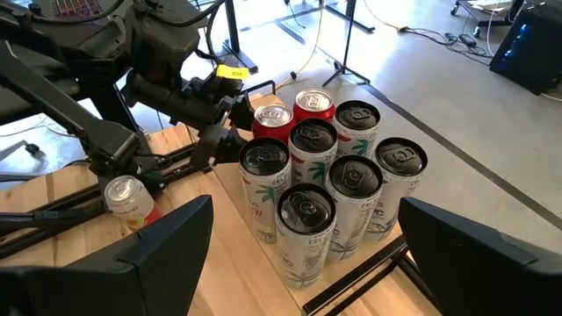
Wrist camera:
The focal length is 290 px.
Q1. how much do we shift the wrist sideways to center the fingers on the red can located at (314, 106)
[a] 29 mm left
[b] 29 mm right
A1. [b] 29 mm right

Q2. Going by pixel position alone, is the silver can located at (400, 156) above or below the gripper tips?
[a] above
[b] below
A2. [a] above

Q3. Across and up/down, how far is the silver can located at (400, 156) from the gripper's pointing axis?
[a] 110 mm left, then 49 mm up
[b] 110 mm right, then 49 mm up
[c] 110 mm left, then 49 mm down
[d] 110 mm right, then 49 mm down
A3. [d] 110 mm right, then 49 mm down

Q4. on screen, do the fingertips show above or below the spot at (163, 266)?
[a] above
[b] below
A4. [a] above

